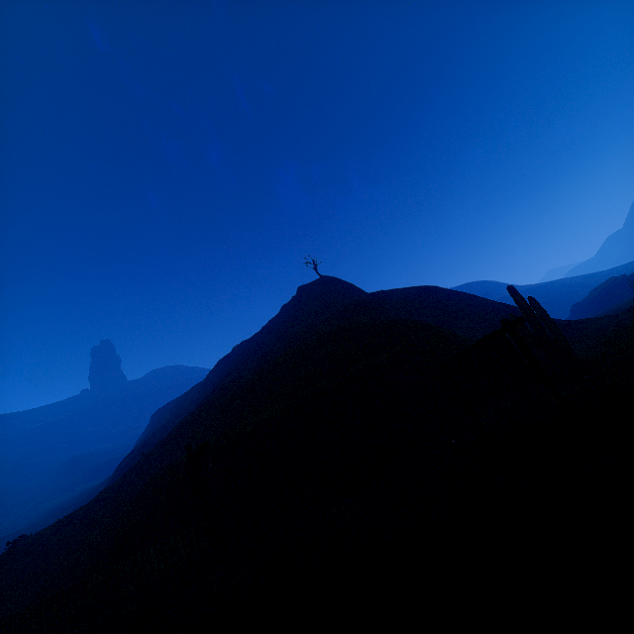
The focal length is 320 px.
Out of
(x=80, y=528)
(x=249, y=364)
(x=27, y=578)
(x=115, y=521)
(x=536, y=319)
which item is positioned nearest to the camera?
(x=536, y=319)

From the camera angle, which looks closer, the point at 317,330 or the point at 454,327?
the point at 317,330

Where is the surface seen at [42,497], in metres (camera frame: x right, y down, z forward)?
(-66.77, 43.91, 77.00)

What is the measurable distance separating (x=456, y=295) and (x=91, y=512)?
121 feet

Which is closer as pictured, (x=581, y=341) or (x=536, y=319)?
(x=536, y=319)

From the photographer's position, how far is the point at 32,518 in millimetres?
66500

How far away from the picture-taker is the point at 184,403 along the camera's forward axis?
54.6 m

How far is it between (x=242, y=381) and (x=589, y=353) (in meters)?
22.4

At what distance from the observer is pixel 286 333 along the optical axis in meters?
37.2

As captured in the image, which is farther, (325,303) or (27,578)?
(325,303)

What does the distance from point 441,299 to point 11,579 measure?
1499 inches

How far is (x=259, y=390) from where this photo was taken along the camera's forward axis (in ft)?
61.3

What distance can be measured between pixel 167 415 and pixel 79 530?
40582 millimetres

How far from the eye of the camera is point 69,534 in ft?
68.0

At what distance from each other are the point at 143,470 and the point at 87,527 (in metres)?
4.63

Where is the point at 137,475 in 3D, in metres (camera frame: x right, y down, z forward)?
(-13.97, 12.27, 24.62)

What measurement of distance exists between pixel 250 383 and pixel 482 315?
23258 mm

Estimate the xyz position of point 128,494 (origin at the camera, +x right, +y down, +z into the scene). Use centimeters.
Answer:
(-1289, 1215, 2166)

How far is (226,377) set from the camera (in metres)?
36.6

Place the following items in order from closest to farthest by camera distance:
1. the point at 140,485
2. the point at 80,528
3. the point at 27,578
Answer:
the point at 27,578, the point at 80,528, the point at 140,485

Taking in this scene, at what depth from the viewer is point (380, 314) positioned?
24.0 m

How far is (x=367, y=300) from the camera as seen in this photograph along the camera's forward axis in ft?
98.7

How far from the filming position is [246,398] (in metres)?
19.8
